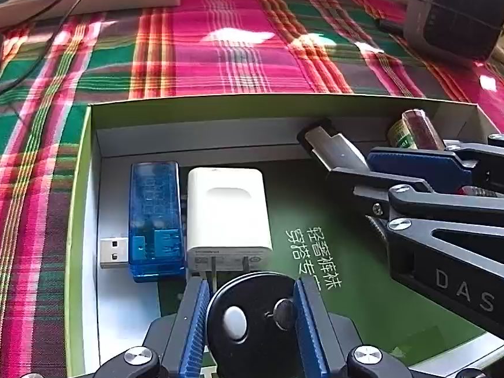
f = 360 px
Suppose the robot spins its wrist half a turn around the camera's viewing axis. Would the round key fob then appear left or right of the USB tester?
Left.
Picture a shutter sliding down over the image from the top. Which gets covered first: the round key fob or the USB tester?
The USB tester.
